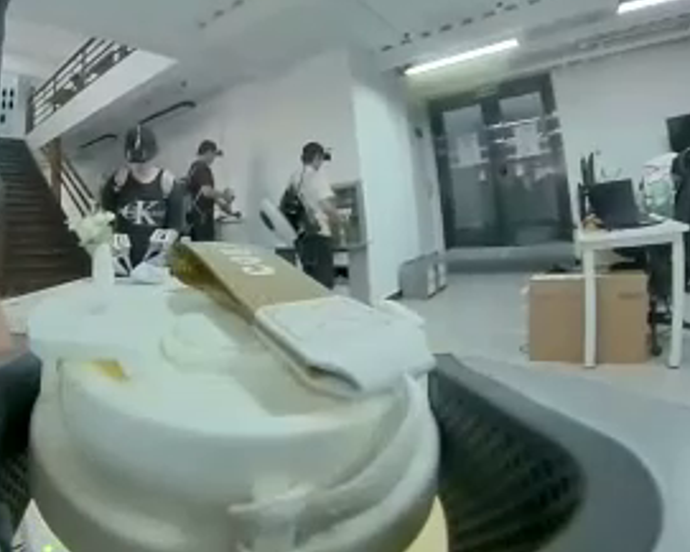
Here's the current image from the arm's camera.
**Estimate the camera's range to pixel [148, 57].**
About 3.40 meters

**Is the distance from the camera to pixel [563, 331] greater than the distance to pixel [352, 232]?**
Nope

**Would you say pixel [171, 16] or pixel [373, 184] is farther from the camera?**
Pixel [373, 184]

**What's the depth to pixel [434, 87]?**
About 5.34 meters

**From where this photo was taken, how far away is pixel [416, 192]?**
About 5.21 meters

**What's the spatial distance between pixel [373, 184] and pixel [352, 232]?**
About 0.56 meters

